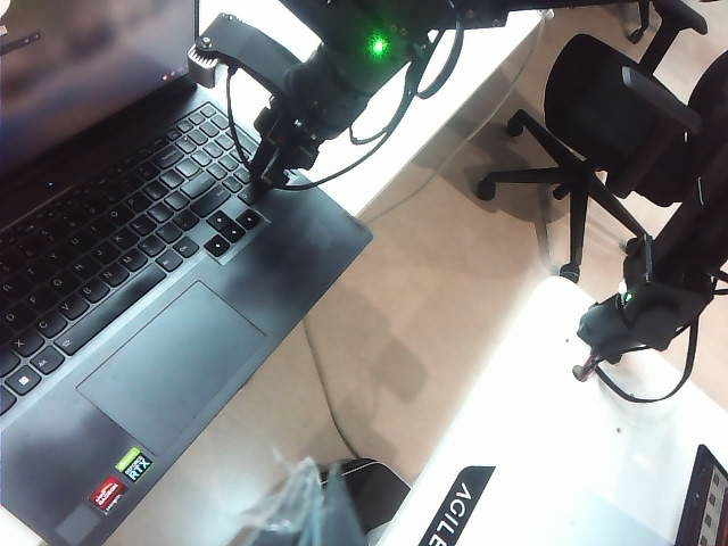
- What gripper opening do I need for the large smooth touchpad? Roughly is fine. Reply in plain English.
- The breadth of the large smooth touchpad is about 8 cm.
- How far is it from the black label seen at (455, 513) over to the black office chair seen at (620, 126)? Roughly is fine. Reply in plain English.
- A string stretched from the black label to the black office chair would measure 133 cm.
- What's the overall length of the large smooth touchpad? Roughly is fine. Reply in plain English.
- The maximum extent of the large smooth touchpad is roughly 12 cm.
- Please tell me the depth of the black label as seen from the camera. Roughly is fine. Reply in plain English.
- Along the camera's viewing axis, the black label is 45 cm out.
